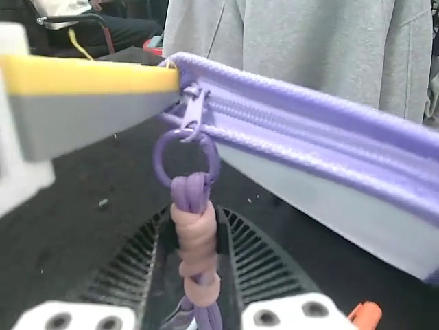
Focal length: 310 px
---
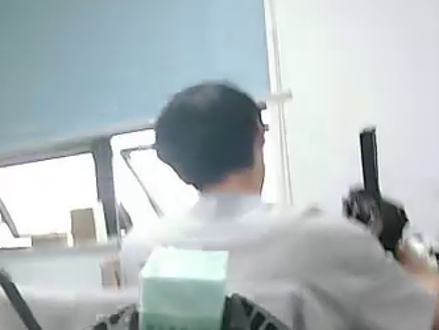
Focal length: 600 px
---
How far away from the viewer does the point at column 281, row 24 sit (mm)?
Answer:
~1877 mm
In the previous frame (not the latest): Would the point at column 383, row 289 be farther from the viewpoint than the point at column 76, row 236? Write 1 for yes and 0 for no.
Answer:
0
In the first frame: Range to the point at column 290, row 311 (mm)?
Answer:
~75 mm
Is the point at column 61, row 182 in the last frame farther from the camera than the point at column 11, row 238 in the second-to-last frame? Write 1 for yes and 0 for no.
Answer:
1
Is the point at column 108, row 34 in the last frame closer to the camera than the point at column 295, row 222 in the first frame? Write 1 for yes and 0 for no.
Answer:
0
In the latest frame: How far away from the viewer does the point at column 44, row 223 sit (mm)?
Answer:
~2334 mm
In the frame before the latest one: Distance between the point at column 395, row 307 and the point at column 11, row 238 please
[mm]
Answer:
~295 mm
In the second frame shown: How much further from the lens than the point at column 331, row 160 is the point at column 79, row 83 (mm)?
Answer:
~515 mm
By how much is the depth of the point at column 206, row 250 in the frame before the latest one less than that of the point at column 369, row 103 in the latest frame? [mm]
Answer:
1609 mm
